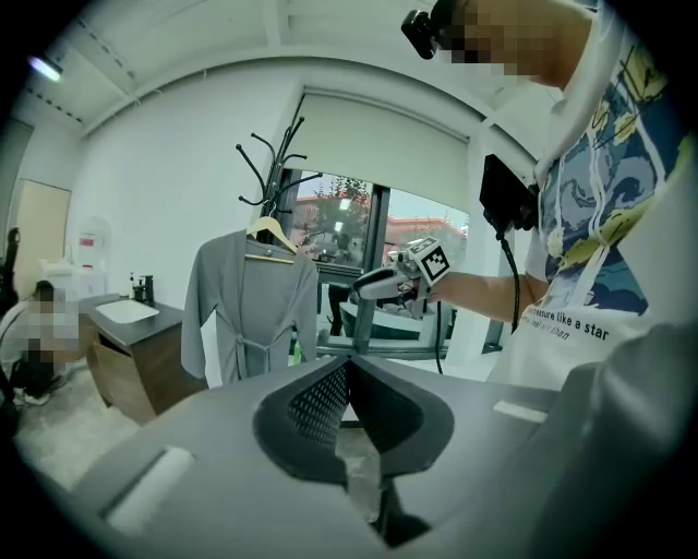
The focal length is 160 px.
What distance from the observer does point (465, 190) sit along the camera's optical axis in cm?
111.5

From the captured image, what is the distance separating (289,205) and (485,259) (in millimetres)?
1488

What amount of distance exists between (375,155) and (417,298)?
1122mm

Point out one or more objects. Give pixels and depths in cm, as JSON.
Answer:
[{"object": "robe", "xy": [249, 300], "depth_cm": 54.9}]

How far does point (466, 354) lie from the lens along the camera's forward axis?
1.05 meters

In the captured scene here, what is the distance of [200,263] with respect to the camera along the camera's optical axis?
43.5cm

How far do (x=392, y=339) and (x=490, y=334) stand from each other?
3.974 ft

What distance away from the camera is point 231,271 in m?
0.49

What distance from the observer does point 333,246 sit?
44.77 inches

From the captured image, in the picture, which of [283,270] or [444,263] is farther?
[283,270]

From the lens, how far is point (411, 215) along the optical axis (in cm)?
117.4

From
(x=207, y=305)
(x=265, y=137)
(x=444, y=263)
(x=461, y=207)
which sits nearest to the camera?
(x=444, y=263)

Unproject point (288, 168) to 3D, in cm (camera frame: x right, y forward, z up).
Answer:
(-40.0, 93.9, 72.3)

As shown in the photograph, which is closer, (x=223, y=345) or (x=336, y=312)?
(x=223, y=345)

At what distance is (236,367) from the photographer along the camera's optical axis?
0.50 meters

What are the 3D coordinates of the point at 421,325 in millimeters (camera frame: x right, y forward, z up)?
(641, 1356, -425)

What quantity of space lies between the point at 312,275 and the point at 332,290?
21.03 inches

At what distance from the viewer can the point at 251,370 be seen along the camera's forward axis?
21.98 inches
